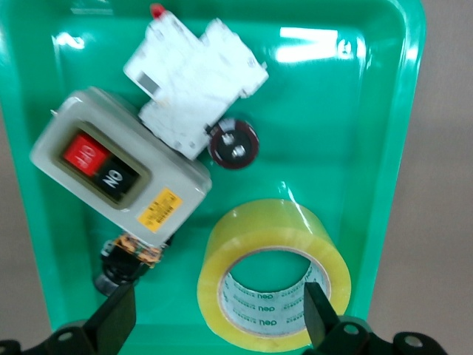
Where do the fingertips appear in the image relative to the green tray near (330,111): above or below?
below
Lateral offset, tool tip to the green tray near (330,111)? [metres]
0.078 m right
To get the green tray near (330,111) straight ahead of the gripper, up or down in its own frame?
up
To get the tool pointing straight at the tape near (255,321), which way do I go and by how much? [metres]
0.024 m right / 0.058 m down
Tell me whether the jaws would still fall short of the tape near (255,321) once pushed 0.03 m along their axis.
yes
